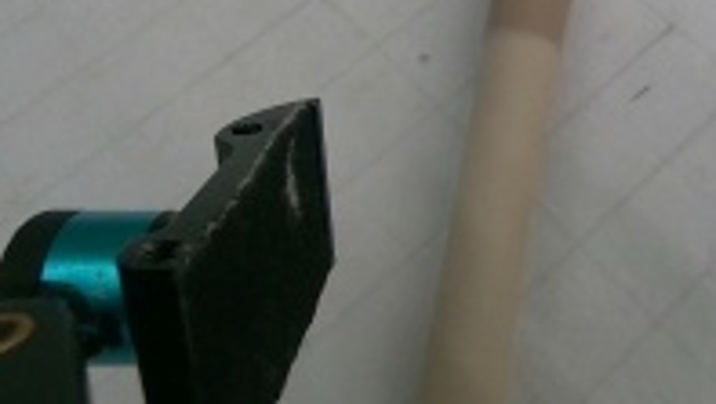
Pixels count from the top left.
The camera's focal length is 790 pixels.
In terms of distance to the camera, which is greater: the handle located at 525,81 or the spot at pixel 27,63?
the spot at pixel 27,63

